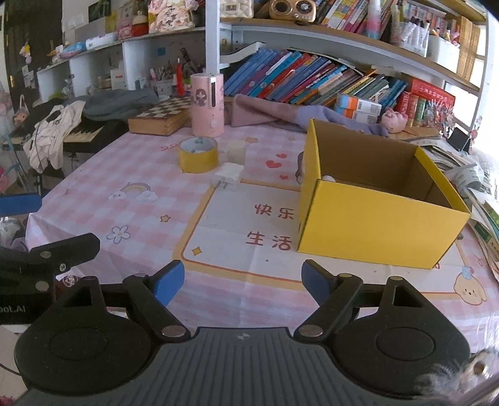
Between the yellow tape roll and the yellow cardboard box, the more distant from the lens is the yellow tape roll.
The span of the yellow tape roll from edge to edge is 7.8 centimeters.
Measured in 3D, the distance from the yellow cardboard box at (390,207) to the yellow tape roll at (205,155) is 33.8 centimeters.
